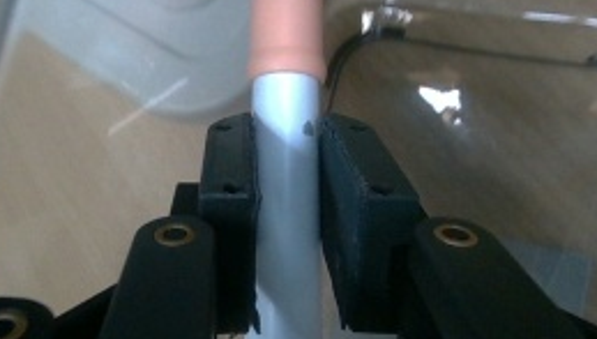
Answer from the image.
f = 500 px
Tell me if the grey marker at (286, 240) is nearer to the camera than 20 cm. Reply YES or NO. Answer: YES
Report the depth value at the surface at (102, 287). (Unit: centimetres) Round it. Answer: about 19 cm
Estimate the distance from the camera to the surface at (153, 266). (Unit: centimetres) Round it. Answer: about 7 cm
